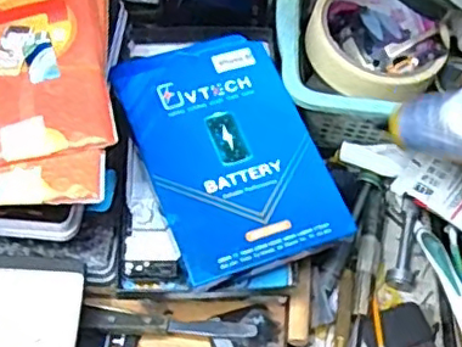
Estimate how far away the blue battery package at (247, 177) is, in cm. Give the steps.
Opposite edges: (190, 44), (275, 262)
Actual size ≈ 14.1 cm
Size in pixels = √((275 - 190)² + (262 - 44)²) = 234 px
Focal length ≈ 690 px
Distance = focal length · actual size / size in pixels = 690 · 14.1 / 234 = 41.6 cm
